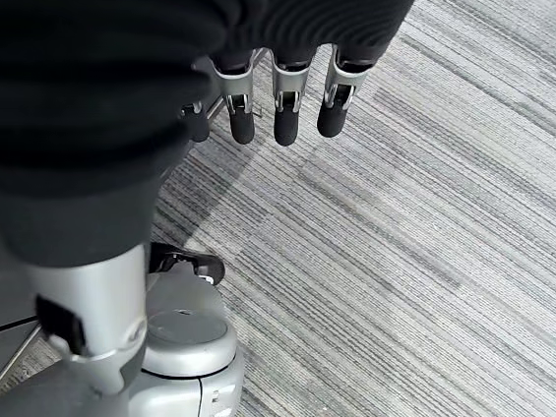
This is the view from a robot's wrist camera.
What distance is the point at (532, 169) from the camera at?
56.9 cm, roughly.
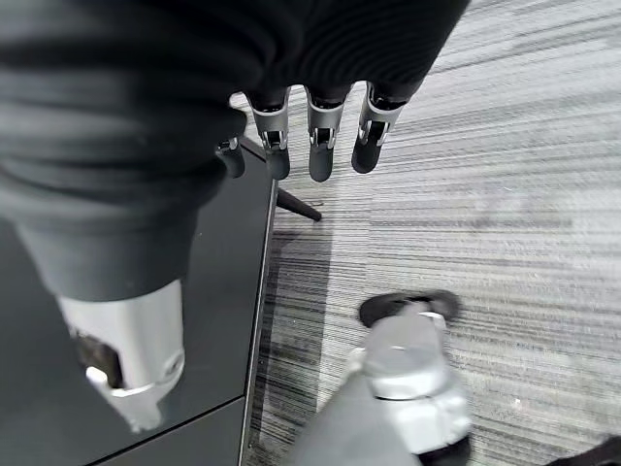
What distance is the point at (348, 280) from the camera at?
70.4 cm, roughly.
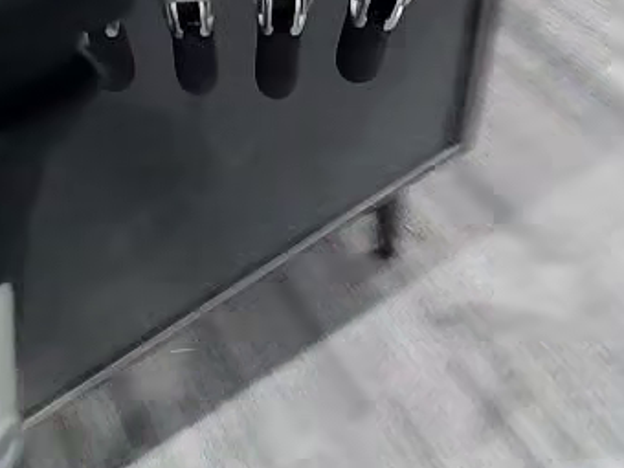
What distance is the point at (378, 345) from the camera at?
64.3 cm, roughly.
